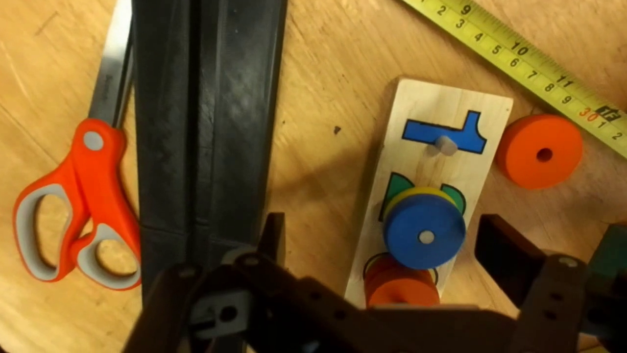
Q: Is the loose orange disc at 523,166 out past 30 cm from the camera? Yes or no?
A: No
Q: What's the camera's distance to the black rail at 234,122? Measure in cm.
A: 16.6 cm
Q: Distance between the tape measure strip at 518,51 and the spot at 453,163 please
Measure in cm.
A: 5.5 cm
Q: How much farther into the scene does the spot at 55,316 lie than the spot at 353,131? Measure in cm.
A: 6.2 cm
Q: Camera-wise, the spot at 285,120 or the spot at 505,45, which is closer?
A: The spot at 505,45
